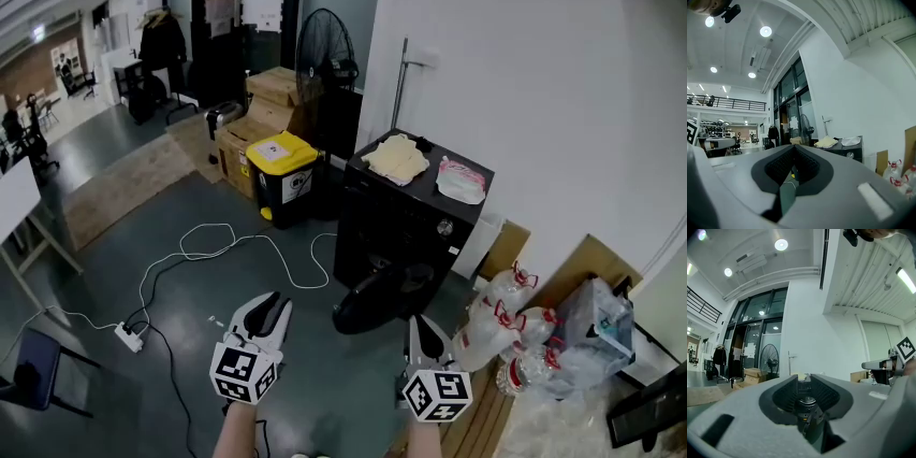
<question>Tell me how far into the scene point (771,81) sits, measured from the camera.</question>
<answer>4.43 m</answer>
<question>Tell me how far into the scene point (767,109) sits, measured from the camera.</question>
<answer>4.87 m</answer>
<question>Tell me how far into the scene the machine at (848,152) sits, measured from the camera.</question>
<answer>0.50 m</answer>
